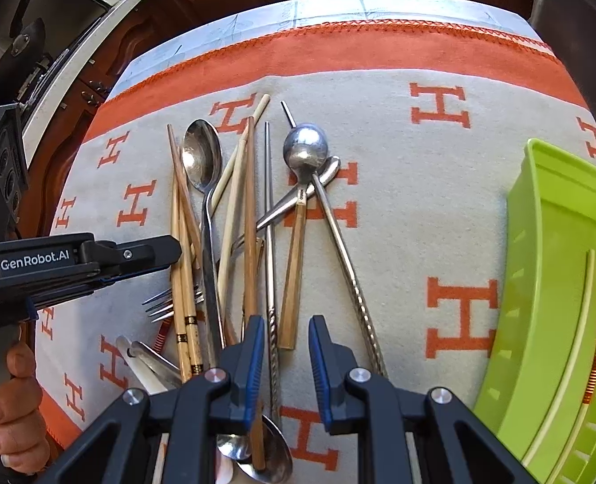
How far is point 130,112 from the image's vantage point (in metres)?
0.274

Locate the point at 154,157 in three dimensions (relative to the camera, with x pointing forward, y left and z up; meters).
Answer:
(0.226, 0.136, 0.082)

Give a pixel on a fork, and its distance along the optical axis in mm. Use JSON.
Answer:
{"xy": [160, 304], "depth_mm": 159}

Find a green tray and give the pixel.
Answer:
(550, 302)

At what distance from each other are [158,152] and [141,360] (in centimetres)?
18.7

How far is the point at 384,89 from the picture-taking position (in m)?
0.176

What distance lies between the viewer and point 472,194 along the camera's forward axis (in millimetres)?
140

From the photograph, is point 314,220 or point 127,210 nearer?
point 314,220

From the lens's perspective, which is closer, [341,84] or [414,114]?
[414,114]

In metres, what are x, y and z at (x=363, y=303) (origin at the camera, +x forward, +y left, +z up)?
(0.140, -0.035, -0.033)

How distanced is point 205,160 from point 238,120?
0.049 m

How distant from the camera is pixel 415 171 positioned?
0.504 ft

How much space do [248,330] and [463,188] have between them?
145 mm

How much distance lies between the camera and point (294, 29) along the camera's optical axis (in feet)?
0.755

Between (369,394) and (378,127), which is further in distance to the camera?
(378,127)

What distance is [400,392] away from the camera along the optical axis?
7.3 centimetres

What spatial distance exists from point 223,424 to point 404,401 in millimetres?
55

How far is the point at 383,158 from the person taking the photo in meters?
0.162

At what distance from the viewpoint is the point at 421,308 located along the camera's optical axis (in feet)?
0.434
